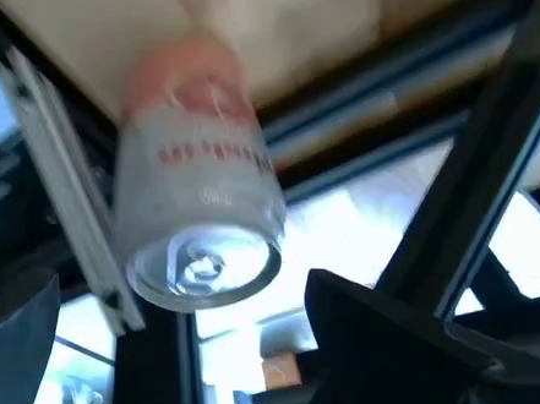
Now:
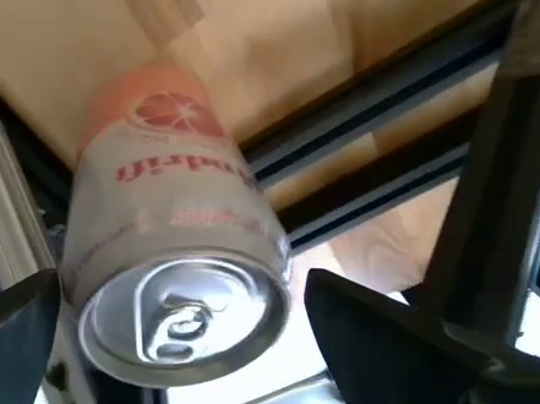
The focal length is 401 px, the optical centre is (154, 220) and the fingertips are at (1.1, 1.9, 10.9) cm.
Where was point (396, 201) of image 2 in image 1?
[404, 156]
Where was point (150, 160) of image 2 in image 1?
[184, 146]
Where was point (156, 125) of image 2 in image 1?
[191, 111]
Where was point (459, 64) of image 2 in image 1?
[474, 35]
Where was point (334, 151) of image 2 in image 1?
[354, 110]
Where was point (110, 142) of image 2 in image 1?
[153, 122]
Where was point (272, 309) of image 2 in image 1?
[270, 264]
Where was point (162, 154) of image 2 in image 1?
[194, 141]
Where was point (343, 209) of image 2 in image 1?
[358, 162]
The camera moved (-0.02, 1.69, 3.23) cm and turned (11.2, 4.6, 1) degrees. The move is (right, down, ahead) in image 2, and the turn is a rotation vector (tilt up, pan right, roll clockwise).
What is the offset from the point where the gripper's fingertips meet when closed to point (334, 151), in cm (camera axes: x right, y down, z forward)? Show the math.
In image 1: (354, 110)
Lens distortion: small
Without the rotation = (354, 110) rotated by (-11.2, -4.6, -1) degrees = (308, 190)
Disparity in y = 190 − 151 = 39 px
Pixels from centre = 190 − 220 = -30 px
Depth = (focal length × move down − pixels from centre × move ahead) / disparity = (401 × 1.69 − (-30) × 3.23) / 39 = (677.69 − (-96.9)) / 39 = 774.59 / 39 = 19.9 cm
Right of the camera = (x − centre x) × depth / focal length = (334 − 154) × 19.9 / 401 = 8.9 cm
Down from the camera = (y − centre y) × depth / focal length = (151 − 220) × 19.9 / 401 = -3.4 cm
Offset = (right, down, depth) − fingertips = (8.9, -3.4, 19.9) − (1.1, 1.9, 10.9) = (7.8, -5.3, 9.0) cm
If I closed now, would that point be between the fingertips? no
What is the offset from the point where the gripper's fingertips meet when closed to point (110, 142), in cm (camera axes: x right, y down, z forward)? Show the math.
In image 1: (153, 122)
Lens distortion: small
Without the rotation = (153, 122) rotated by (-11.2, -4.6, -1) degrees = (120, 202)
Disparity in y = 202 − 142 = 60 px
Pixels from centre = 202 − 220 = -18 px
Depth = (focal length × move down − pixels from centre × move ahead) / disparity = (401 × 1.69 − (-18) × 3.23) / 60 = (677.69 − (-58.14)) / 60 = 735.83 / 60 = 12.3 cm
Right of the camera = (x − centre x) × depth / focal length = (110 − 154) × 12.3 / 401 = -1.3 cm
Down from the camera = (y − centre y) × depth / focal length = (142 − 220) × 12.3 / 401 = -2.4 cm
Offset = (right, down, depth) − fingertips = (-1.3, -2.4, 12.3) − (1.1, 1.9, 10.9) = (-2.4, -4.3, 1.4) cm
If I closed now, would that point be between the fingertips? no
